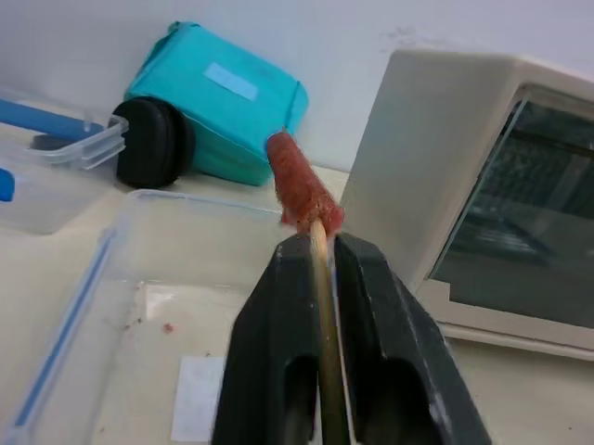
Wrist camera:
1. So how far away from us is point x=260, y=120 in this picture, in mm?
About 474 millimeters
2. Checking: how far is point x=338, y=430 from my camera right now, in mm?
About 62 millimeters
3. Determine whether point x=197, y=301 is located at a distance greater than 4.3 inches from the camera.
Yes
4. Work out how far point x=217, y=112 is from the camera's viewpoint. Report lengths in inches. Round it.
About 18 inches
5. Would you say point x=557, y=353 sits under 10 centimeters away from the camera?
No
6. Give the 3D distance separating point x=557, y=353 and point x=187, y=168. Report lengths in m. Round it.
About 0.38 meters
